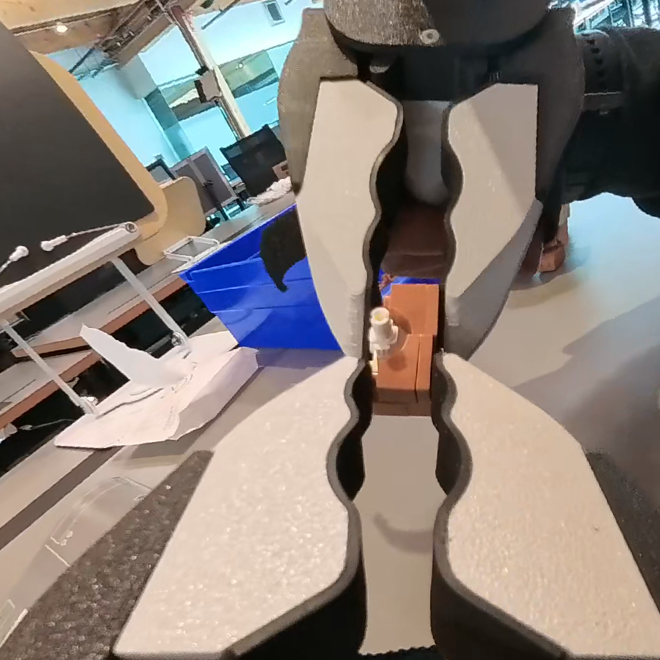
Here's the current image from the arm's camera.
> between point <477, 480> and the white pin near <382, 338> which is further from camera
The white pin near <382, 338> is further away.
> What's the z-distance of point <421, 150> from the camera? Roughly is fine.
Approximately 20 cm.
> How far does the camera sit from point <142, 201>? Roughly is fine.
Approximately 73 cm.
> Does the camera see point <593, 646> from a shorter distance than point <607, 297>? (yes/no)
yes
